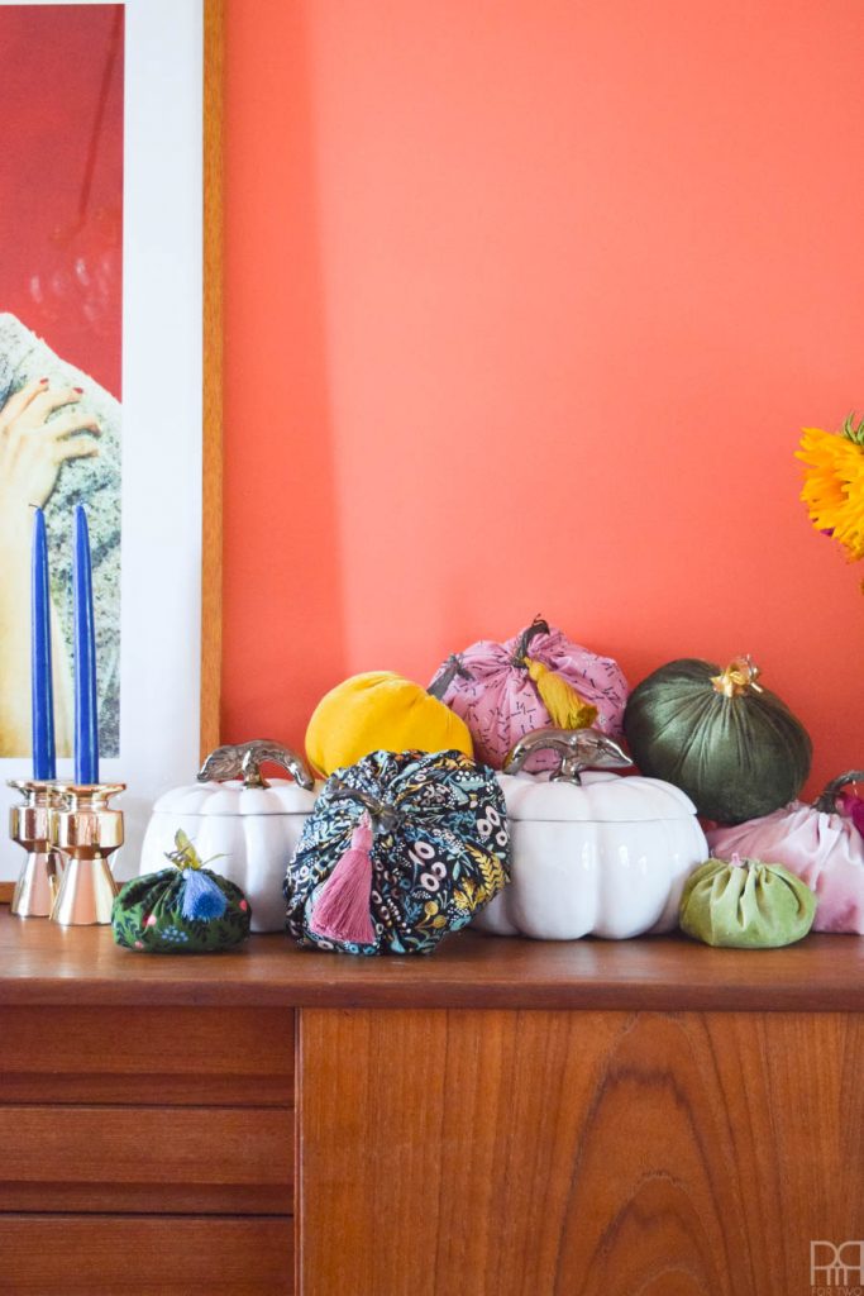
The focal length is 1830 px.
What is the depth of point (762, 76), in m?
1.898
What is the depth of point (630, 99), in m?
1.899
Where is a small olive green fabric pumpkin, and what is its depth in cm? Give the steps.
Pixel: (717, 739)
Endpoints: (634, 690), (801, 787)
Span in the image = √((801 − 634)² + (787 − 690)²) = 193 px
True span ≈ 18.2 cm
Distance = focal length × true span / span in the image = 1830 × 18.2 / 193 = 172.6 cm
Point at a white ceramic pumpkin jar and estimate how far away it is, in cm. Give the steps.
Pixel: (592, 846)
Endpoints: (561, 732), (615, 938)
Span in the image = √((615 − 561)² + (938 − 732)²) = 213 px
True span ≈ 18.4 cm
Distance = focal length × true span / span in the image = 1830 × 18.4 / 213 = 158.1 cm
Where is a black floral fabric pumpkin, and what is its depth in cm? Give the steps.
Pixel: (399, 854)
Endpoints: (290, 932), (497, 785)
Span in the image = √((497 − 290)² + (932 − 785)²) = 254 px
True span ≈ 21.0 cm
Distance = focal length × true span / span in the image = 1830 × 21.0 / 254 = 151.3 cm
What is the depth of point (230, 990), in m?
1.427
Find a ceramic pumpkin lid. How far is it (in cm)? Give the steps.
Pixel: (586, 784)
Endpoints: (505, 770), (695, 806)
Span in the image = √((695 − 505)² + (806 − 770)²) = 193 px
True span ≈ 16.9 cm
Distance = focal length × true span / span in the image = 1830 × 16.9 / 193 = 160.2 cm
